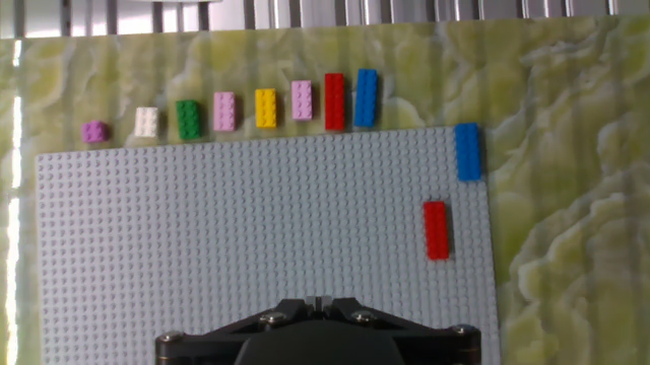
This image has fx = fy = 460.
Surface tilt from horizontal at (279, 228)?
2°
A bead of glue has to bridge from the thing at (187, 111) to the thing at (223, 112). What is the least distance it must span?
1.2 cm
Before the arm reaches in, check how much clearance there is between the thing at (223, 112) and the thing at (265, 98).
1.9 cm
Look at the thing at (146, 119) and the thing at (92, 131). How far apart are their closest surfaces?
2.6 cm
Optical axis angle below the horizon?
87°
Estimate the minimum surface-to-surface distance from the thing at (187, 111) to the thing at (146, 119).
1.7 cm
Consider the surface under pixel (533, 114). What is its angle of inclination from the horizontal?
0°
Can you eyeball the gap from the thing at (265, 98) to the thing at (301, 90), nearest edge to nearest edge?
1.4 cm
